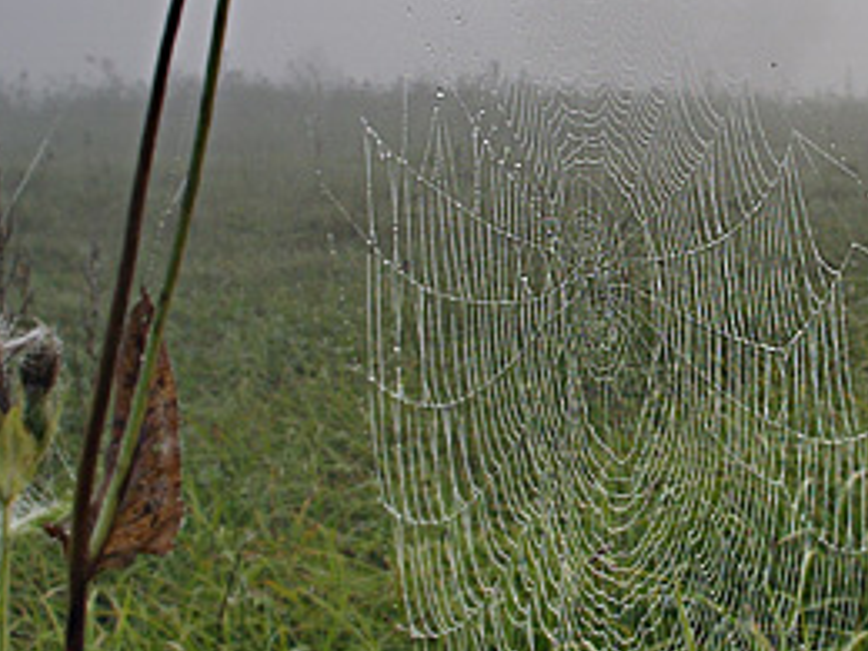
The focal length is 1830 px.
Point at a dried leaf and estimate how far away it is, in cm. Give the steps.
Position in the image: (151, 452)
Endpoints: (145, 555), (148, 298)
Apparent size = √((148 − 145)² + (555 − 298)²) = 257 px
Actual size ≈ 8.2 cm
Depth = focal length × actual size ÷ apparent size = 1830 × 8.2 ÷ 257 = 58.4 cm
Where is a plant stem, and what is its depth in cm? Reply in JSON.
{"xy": [108, 499], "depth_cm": 59.0}
